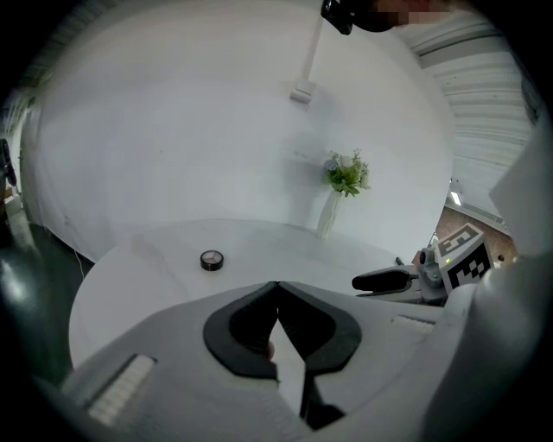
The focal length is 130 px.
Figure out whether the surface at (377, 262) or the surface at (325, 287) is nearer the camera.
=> The surface at (325, 287)
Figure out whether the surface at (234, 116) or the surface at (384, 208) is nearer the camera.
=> The surface at (234, 116)
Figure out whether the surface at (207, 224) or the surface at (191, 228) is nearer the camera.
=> The surface at (191, 228)
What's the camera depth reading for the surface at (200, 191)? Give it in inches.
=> 19.6 inches
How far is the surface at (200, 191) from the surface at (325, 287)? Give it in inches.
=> 22.2 inches
